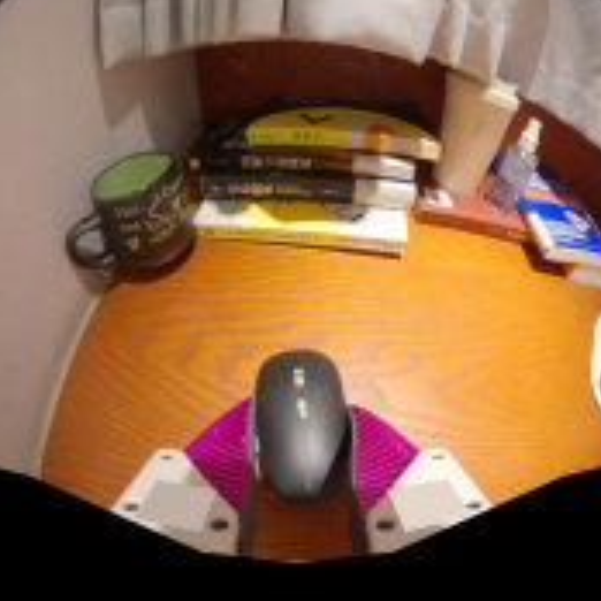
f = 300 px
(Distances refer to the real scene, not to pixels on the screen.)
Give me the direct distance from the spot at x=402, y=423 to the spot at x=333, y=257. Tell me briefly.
About 16.5 cm.
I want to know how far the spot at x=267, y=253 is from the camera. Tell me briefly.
29.1 cm.
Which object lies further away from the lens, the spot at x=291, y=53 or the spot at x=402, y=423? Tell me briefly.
The farther one is the spot at x=291, y=53.
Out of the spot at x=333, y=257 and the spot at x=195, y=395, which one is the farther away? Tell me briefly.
My answer is the spot at x=333, y=257.
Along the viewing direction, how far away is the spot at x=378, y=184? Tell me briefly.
The depth is 27.2 cm.
